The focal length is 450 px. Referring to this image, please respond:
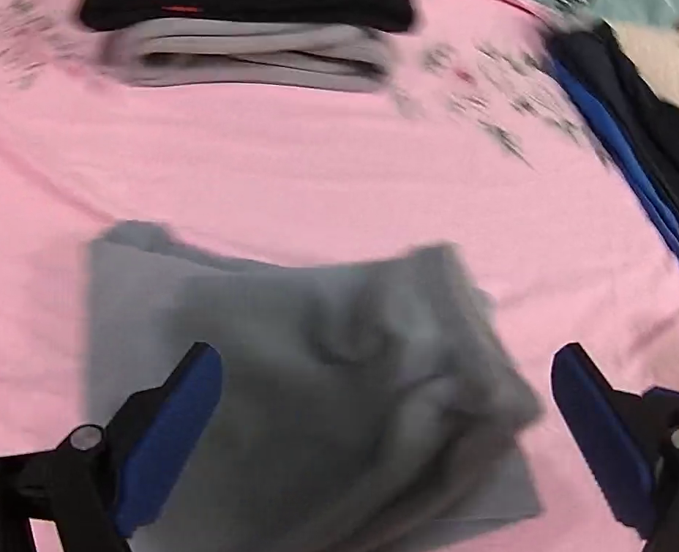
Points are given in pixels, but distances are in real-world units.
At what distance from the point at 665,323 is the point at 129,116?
19.31 inches

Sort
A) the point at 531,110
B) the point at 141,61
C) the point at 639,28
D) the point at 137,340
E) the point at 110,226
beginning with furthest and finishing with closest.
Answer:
the point at 639,28 > the point at 531,110 > the point at 141,61 > the point at 110,226 > the point at 137,340

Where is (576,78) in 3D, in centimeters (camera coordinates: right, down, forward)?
(31.6, -25.9, 49.9)

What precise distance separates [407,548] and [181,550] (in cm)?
10.5

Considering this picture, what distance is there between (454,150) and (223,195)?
209 mm

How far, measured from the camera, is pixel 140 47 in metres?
0.28

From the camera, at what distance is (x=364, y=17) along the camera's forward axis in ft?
1.07

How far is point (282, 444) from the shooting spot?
0.20m

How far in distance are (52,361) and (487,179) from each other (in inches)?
14.02

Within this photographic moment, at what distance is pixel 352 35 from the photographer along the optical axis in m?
0.34

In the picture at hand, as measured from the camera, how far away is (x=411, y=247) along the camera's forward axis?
30.8 cm

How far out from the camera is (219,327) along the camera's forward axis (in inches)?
8.50

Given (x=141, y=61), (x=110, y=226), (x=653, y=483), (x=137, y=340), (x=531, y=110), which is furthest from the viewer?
(x=531, y=110)

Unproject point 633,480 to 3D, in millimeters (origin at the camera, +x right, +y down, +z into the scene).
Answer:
(52, 40, 64)

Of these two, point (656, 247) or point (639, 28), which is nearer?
point (656, 247)

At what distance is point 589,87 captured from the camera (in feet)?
1.60

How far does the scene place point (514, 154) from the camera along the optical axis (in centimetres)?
40.3

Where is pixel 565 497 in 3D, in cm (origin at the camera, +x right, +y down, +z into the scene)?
(13.0, 13.7, 22.2)

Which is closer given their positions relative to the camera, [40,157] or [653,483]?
[653,483]

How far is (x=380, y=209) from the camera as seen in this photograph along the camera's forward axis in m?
0.32

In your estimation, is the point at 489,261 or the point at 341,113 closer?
the point at 489,261

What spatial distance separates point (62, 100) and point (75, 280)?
165mm

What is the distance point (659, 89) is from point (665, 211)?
230 mm
